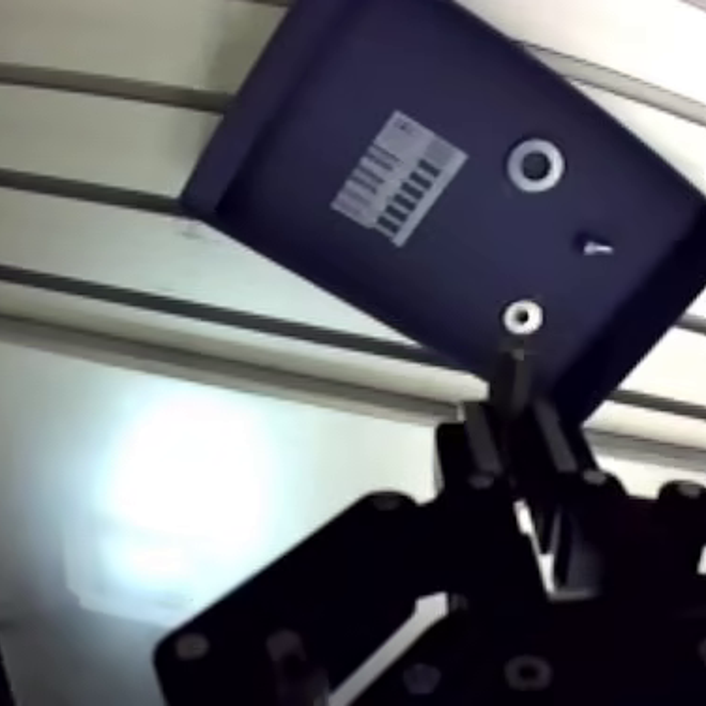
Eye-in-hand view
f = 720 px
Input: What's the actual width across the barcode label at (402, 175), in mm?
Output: 36 mm.
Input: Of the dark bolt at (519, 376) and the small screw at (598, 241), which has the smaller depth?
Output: The dark bolt.
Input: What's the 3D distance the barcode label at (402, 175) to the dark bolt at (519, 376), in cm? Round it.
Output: 15 cm.
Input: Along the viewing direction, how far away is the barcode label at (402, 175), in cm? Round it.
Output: 29 cm.
